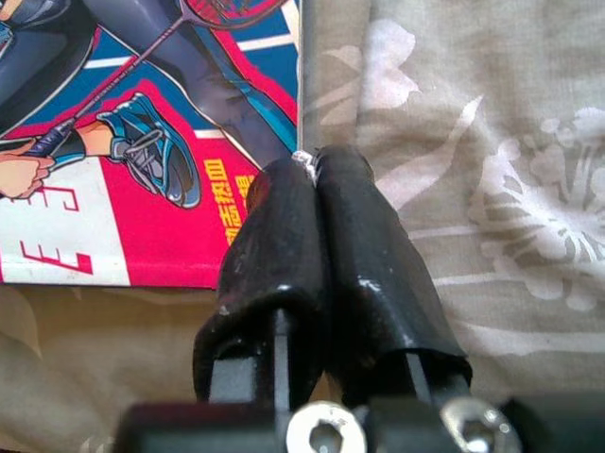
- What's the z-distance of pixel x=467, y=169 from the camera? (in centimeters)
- I'd estimate 12.1 cm.
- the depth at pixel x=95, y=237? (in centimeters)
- About 13.4 cm from the camera.
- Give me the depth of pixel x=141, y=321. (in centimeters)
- It's 14.5 cm away.
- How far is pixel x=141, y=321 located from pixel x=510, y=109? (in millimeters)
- About 149 mm apart.
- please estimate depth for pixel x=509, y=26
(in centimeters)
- Pixel x=509, y=26 sits about 11.5 cm away.
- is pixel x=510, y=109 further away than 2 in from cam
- yes
